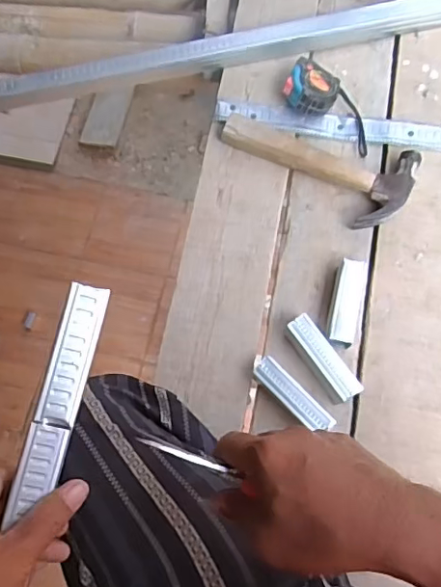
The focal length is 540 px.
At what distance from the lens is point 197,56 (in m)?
0.75

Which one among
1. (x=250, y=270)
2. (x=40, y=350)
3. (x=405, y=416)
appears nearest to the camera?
(x=405, y=416)

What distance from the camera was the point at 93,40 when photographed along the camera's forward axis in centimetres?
89.7

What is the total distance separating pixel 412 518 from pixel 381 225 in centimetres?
46.4

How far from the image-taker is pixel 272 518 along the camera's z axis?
1.059 ft

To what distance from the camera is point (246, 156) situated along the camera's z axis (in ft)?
2.40

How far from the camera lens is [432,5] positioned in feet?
2.60

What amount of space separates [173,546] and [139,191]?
2145 millimetres

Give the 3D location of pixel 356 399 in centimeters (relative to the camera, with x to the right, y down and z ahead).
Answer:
(15.5, 12.2, 62.0)

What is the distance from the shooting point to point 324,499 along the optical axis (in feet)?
1.03

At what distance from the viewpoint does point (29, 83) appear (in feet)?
2.44

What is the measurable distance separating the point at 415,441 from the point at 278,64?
0.54 meters

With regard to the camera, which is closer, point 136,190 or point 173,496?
point 173,496

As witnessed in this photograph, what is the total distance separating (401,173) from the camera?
68.5cm

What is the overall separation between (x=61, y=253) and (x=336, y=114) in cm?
183.1

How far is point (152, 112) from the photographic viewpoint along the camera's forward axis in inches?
101.83

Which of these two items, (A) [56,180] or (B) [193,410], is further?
(A) [56,180]

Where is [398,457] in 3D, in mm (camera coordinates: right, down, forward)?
(195, 180, 594)

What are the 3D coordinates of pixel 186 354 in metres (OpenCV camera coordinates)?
(-0.040, 0.072, 0.640)

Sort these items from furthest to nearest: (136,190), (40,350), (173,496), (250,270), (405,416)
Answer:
(136,190), (40,350), (250,270), (405,416), (173,496)

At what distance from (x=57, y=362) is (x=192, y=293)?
11.56 inches

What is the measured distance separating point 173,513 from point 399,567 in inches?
8.92
